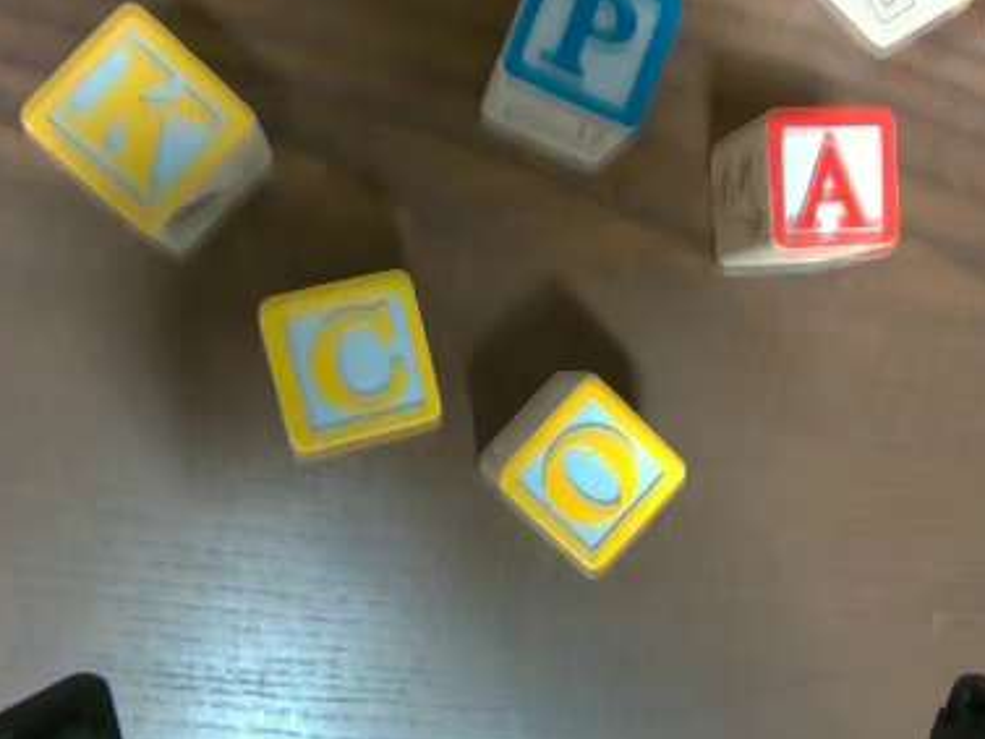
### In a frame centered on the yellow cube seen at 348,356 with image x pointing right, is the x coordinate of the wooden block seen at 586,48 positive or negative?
Positive

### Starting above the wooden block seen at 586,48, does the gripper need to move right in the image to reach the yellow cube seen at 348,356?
No

